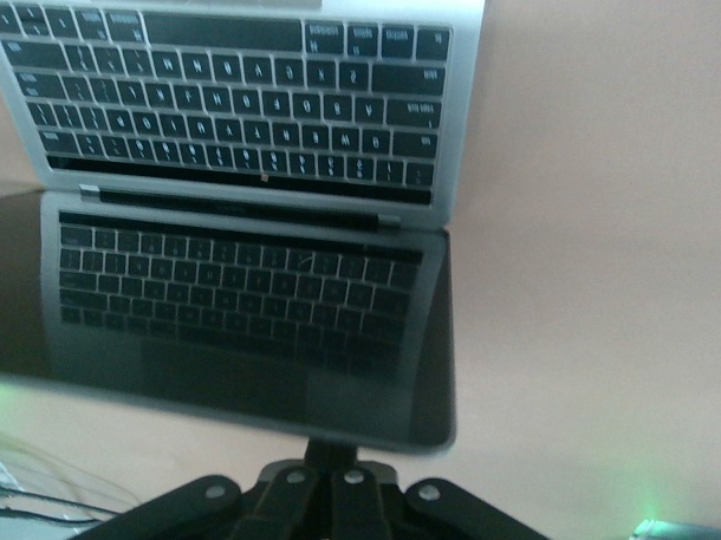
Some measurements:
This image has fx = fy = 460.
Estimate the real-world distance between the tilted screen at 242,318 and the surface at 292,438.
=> 0.318 m
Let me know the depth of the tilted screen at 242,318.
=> 0.213 m
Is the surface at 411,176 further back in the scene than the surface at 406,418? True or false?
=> True
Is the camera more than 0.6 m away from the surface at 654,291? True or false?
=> False
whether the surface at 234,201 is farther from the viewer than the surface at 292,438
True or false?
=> False
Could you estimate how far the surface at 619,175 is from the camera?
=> 0.272 m
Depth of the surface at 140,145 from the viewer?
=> 0.308 m
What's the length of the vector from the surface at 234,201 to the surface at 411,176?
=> 0.125 m
